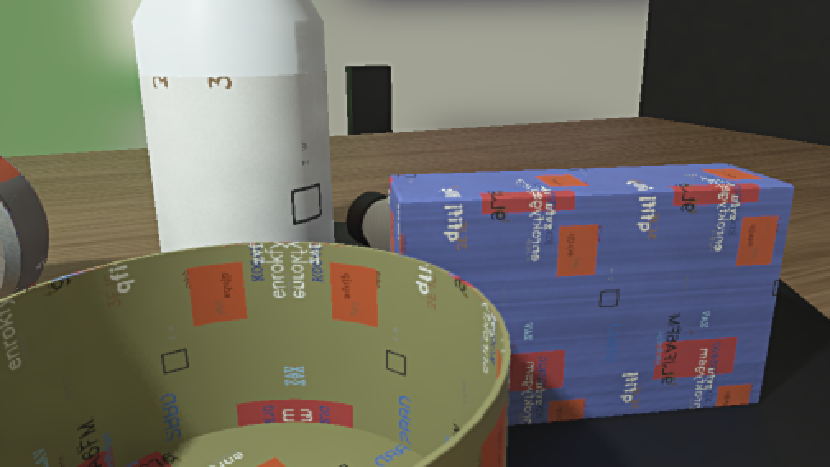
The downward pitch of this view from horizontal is 18 deg.
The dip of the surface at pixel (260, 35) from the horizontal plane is 90 deg.
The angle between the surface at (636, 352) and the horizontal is 90 deg.
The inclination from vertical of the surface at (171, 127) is 0 deg.
